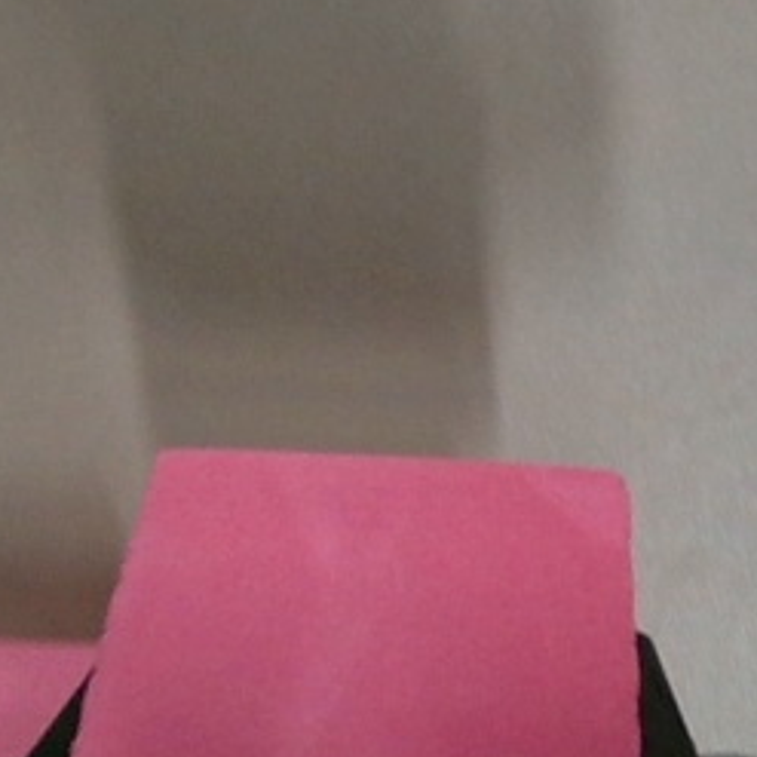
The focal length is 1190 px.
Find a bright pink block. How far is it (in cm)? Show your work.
Location: (360, 749)
Edge pixels: (90, 697), (635, 726)
Apparent span = sqrt((635 - 90)^2 + (726 - 697)^2) = 546 px
Physical span: about 5.5 cm
Depth = focal length * physical span / apparent span = 1190 * 5.5 / 546 = 12.0 cm
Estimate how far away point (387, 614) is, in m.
0.12
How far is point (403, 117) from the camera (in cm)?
23.7
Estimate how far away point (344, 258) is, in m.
0.24
